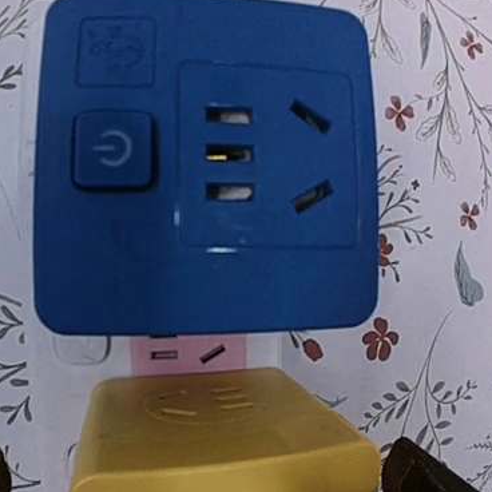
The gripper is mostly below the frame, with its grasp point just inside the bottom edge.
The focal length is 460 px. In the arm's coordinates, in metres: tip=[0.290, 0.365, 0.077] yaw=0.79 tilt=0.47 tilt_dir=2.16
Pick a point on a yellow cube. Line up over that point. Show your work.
Yellow cube: pixel (222, 467)
Spot straight below the gripper: (195, 473)
Error right in the picture: about 0.003 m
Error up in the picture: about 0.013 m
Picture right, in the arm's axes = (cos(yaw), sin(yaw)) = (cos(0.79), sin(0.79)) = (0.704, 0.710)
Picture up, in the arm's axes = (-sin(yaw), cos(yaw)) = (-0.710, 0.704)
Move = error right * picture right + error up * picture up = 0.003 * (0.704, 0.710) + 0.013 * (-0.710, 0.704) = (-0.007, 0.011) m
Target = tip + move = (0.290, 0.365) + (-0.007, 0.011) = (0.283, 0.376) m
Distance to move = sqrt((-0.007)^2 + 0.011^2) = 0.013 m
Lined up already (within 0.02 m)? 0.013 < 0.02, so yes
